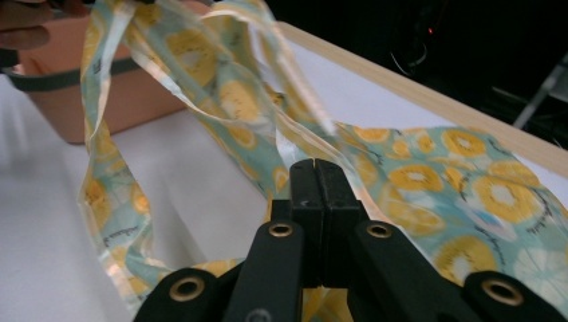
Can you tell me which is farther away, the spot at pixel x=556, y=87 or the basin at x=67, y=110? spot at pixel x=556, y=87
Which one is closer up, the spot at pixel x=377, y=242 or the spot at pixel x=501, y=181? spot at pixel x=377, y=242
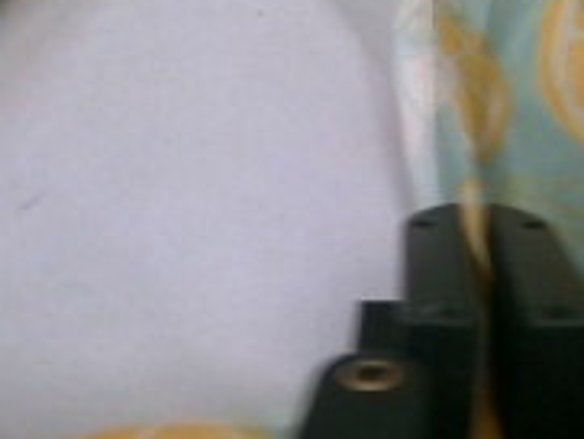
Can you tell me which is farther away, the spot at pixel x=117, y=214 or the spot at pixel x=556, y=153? spot at pixel x=117, y=214
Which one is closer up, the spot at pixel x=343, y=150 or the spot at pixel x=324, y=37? spot at pixel x=343, y=150
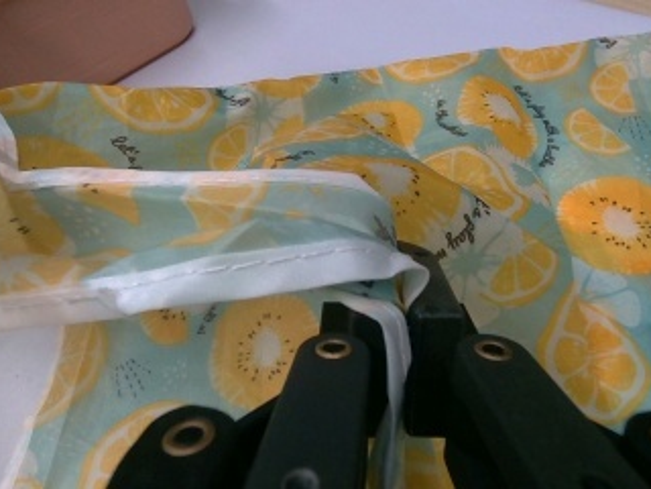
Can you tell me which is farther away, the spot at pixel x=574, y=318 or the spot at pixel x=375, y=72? spot at pixel x=375, y=72
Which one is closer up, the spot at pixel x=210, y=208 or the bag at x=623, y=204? spot at pixel x=210, y=208
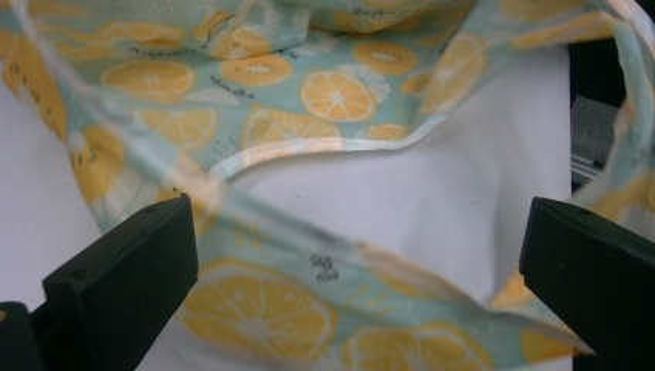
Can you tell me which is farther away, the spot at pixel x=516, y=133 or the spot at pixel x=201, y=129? spot at pixel x=516, y=133
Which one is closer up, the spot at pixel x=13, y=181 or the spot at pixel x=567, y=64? spot at pixel x=13, y=181
